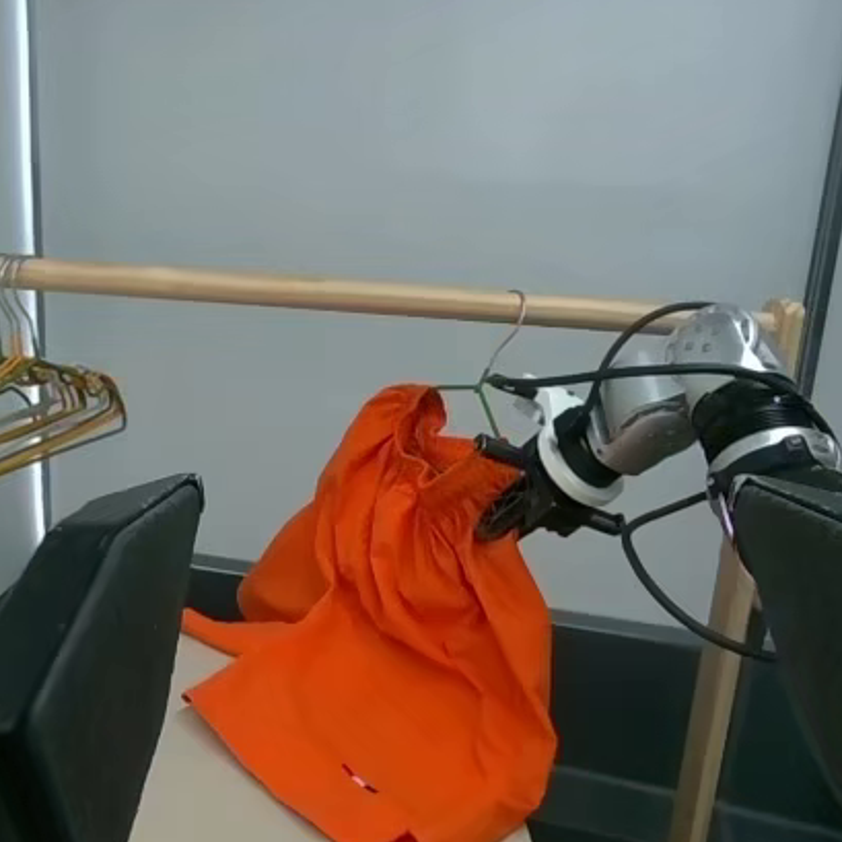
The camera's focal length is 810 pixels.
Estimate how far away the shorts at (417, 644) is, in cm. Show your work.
Physical size: about 24.3 cm
Edge pixels: (282, 804), (509, 537)
Size in the image = sqrt((509 - 282)^2 + (804 - 537)^2) = 350 px
Depth = focal length * physical size / size in the image = 810 * 24.3 / 350 = 56.2 cm
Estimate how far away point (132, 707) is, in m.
0.078
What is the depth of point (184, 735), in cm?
59.2
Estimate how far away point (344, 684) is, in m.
0.629
